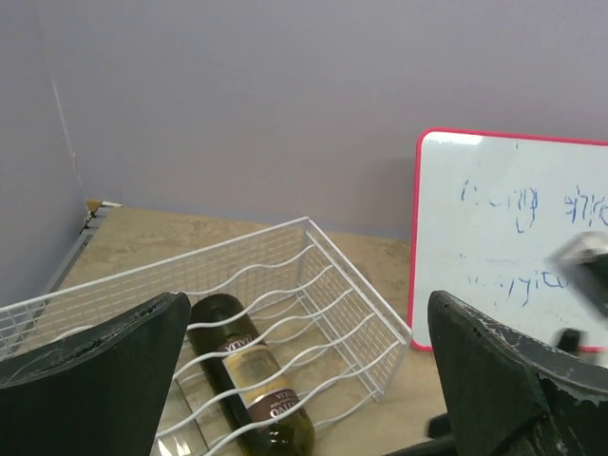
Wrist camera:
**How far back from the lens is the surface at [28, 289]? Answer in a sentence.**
It's about 59.3 cm away.

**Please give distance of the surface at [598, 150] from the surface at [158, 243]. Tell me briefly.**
approx 67.3 cm

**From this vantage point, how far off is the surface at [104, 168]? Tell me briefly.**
Maybe 68.8 cm.

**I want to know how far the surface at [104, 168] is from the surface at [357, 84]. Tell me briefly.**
Estimated: 43.1 cm.

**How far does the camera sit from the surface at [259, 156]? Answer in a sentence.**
The depth is 65.8 cm.

